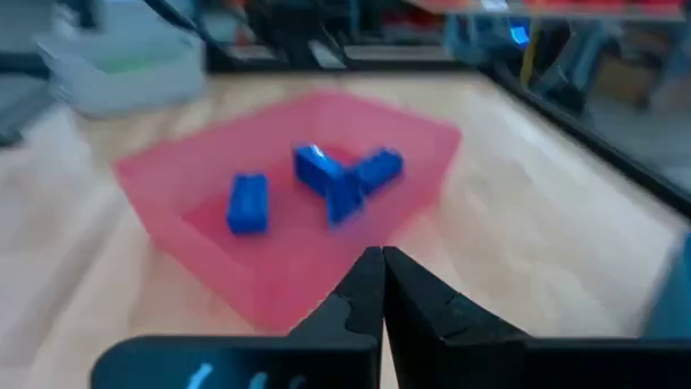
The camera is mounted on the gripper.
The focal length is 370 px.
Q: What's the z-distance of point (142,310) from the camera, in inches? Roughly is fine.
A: 9 in
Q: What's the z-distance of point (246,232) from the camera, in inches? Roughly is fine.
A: 11 in
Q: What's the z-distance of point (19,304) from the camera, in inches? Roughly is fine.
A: 9 in
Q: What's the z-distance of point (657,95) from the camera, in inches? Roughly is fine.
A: 117 in
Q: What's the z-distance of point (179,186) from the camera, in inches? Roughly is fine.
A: 13 in
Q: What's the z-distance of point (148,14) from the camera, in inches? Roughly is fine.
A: 23 in
